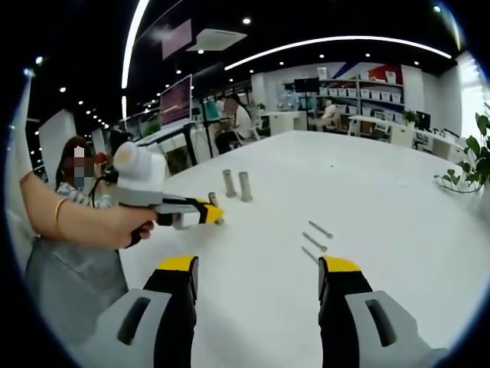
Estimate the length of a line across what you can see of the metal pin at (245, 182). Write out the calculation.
Actual span ≈ 6.9 cm
Opposite edges: (244, 171), (247, 202)
Span in the image = sqrt((247 - 244)^2 + (202 - 171)^2) = 31 px
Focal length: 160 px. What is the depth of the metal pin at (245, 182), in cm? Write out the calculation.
Distance = focal length * actual span / span in the image = 160 * 6.9 / 31 = 35.6 cm
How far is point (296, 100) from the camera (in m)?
4.442
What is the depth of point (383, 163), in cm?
45.0
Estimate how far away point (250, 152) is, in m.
0.700
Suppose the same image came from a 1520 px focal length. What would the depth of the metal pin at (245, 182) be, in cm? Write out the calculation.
Distance = focal length * actual span / span in the image = 1520 * 6.9 / 31 = 338.3 cm
